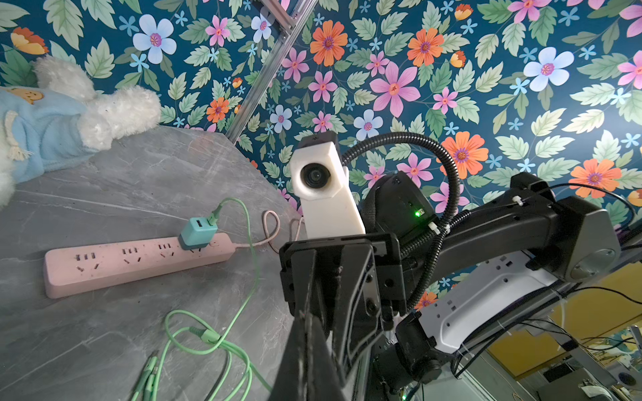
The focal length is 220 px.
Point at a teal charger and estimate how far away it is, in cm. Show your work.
Pixel: (197, 233)
Edges: (184, 226), (208, 243)
Span in the image = √((208 − 184)² + (243 − 226)²) = 29 px
Real span ≈ 4.5 cm
Depth = focal length × real span ÷ span in the image = 220 × 4.5 ÷ 29 = 34.1 cm
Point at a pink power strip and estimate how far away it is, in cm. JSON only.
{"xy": [135, 260], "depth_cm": 28.8}
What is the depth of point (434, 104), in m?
0.63
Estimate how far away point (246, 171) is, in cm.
72.9
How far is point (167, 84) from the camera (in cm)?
55.0
